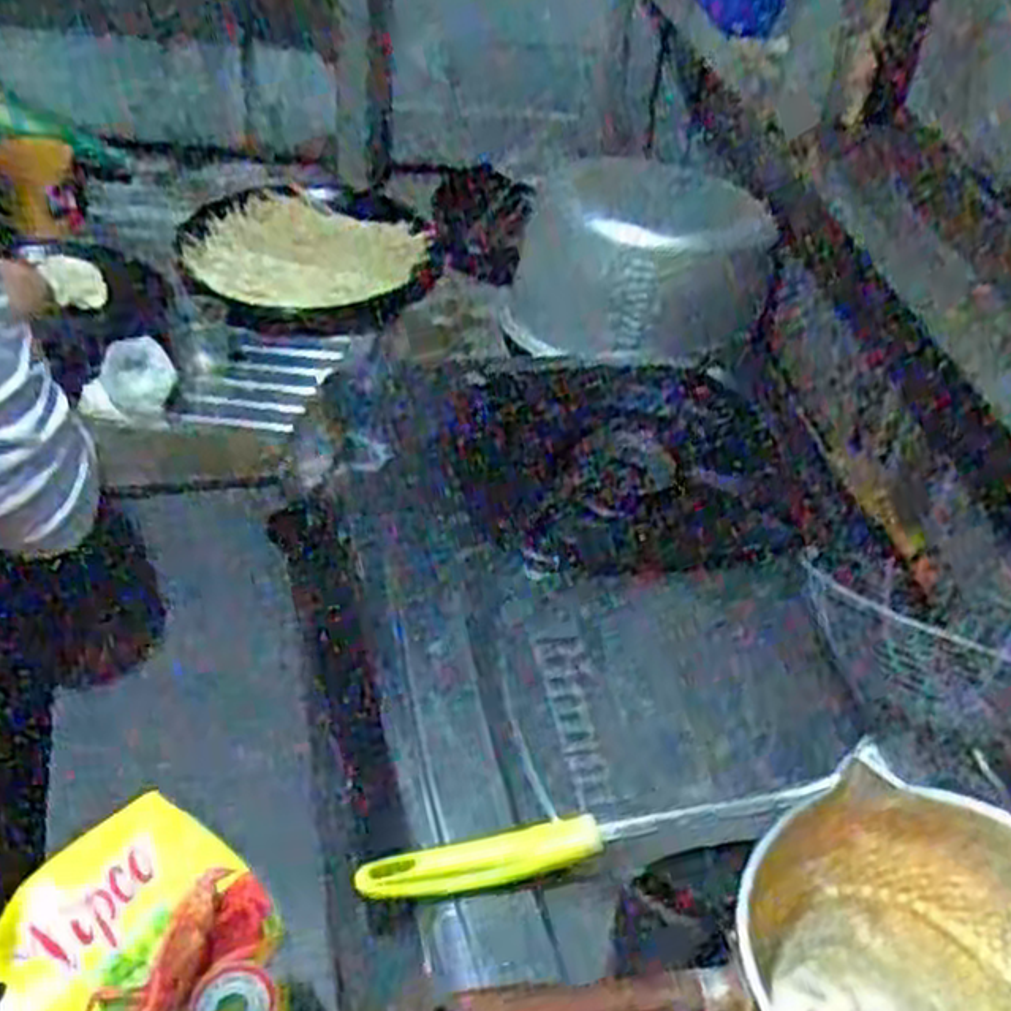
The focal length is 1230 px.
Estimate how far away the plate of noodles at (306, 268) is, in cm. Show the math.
Edges: (177, 258), (441, 259)
Real size: about 26.7 cm
Size in pixels = sqrt((441 - 177)^2 + (259 - 258)^2) = 264 px
Distance from the camera = focal length * real size / size in pixels = 1230 * 26.7 / 264 = 124.4 cm
